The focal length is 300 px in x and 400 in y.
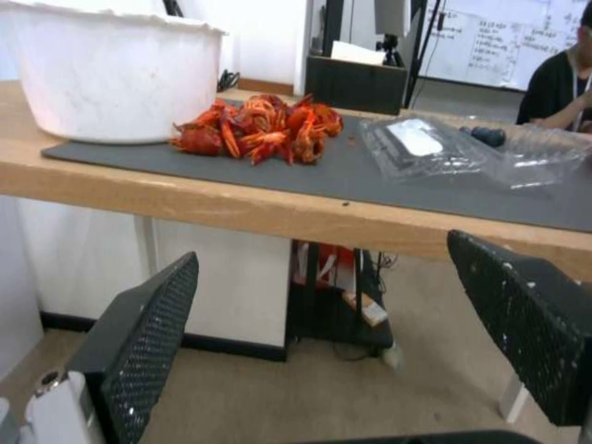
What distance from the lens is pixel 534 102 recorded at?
1.834 meters

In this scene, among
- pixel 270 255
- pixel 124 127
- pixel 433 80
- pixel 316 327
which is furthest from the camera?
pixel 433 80

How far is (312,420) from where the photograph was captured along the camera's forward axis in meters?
0.986

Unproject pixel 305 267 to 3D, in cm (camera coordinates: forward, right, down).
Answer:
(121.8, 4.0, 12.9)

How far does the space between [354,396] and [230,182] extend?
987mm

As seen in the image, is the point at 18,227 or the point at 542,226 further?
the point at 18,227

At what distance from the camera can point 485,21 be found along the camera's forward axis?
7.790 feet

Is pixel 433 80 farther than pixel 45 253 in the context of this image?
Yes

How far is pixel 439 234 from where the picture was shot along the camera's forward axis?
0.230 meters

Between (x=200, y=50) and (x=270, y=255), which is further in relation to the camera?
(x=270, y=255)

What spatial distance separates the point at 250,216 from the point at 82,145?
0.181 metres

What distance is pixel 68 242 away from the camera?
3.498 ft

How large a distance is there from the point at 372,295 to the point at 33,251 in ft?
4.446

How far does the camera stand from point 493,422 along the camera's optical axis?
1048mm

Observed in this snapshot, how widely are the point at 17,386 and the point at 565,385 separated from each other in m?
1.426

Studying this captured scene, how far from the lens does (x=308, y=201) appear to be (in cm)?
24.0

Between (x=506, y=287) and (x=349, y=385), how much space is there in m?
1.114

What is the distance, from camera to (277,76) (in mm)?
800

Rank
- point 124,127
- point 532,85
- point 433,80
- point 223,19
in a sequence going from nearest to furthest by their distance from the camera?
point 124,127, point 223,19, point 532,85, point 433,80

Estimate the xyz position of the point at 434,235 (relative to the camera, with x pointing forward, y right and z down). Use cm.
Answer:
(23.0, 10.6, 0.6)

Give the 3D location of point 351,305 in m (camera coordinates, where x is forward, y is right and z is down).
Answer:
(1.316, 0.245, 0.263)

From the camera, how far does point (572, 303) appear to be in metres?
0.072

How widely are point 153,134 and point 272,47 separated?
56.0 centimetres
